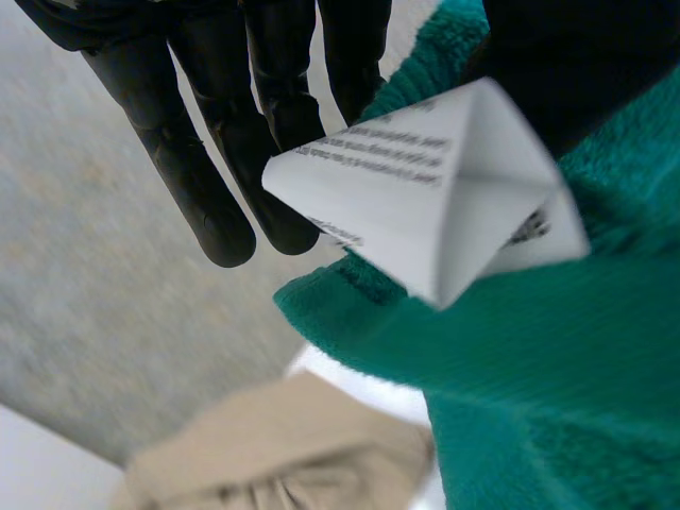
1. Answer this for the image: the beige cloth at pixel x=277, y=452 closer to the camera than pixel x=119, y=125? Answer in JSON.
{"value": true}
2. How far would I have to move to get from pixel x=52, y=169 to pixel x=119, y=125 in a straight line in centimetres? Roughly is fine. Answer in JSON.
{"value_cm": 11}
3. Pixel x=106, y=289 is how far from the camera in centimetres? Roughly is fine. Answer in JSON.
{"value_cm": 59}
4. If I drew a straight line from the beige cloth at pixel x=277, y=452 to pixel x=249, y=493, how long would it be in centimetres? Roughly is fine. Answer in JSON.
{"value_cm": 4}
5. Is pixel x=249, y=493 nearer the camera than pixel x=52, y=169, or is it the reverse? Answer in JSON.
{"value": "pixel x=249, y=493"}
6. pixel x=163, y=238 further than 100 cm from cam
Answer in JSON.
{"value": false}
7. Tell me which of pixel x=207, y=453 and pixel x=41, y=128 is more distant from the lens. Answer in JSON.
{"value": "pixel x=41, y=128"}
